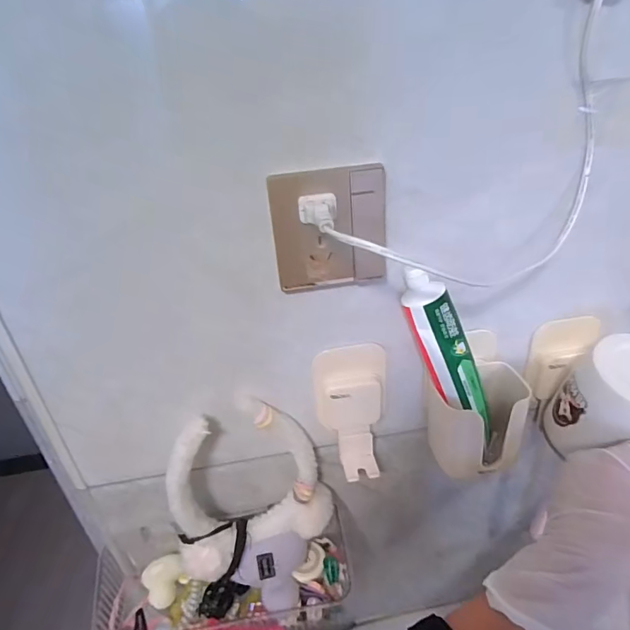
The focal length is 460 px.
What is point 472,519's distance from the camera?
561mm

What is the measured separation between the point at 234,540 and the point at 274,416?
130 millimetres

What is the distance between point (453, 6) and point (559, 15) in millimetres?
71

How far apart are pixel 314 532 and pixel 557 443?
0.803 ft

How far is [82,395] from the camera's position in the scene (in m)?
0.39

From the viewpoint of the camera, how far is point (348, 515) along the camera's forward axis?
528 mm

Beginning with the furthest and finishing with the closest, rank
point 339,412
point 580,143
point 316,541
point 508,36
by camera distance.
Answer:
point 316,541 > point 339,412 > point 580,143 > point 508,36

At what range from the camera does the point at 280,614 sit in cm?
43.2

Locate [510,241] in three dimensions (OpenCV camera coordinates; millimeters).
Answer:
(162, -61, 379)

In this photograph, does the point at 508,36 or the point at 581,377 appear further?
the point at 581,377

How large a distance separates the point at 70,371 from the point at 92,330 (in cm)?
4.6

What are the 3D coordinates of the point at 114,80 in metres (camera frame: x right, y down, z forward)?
(-0.140, -0.163, 0.319)

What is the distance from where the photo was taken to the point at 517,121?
13.37 inches

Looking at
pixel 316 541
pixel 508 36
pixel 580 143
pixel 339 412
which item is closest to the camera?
pixel 508 36

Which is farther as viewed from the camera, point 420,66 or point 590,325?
point 590,325

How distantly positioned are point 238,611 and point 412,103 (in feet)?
1.58

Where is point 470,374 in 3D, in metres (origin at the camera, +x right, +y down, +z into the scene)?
(0.131, 0.050, 0.386)

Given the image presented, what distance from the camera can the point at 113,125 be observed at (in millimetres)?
326

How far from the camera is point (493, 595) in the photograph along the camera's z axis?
0.961 ft

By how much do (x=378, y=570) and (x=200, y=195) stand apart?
520 millimetres

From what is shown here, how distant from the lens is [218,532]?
0.43 m

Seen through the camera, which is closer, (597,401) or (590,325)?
(597,401)

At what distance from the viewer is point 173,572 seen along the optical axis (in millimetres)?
474
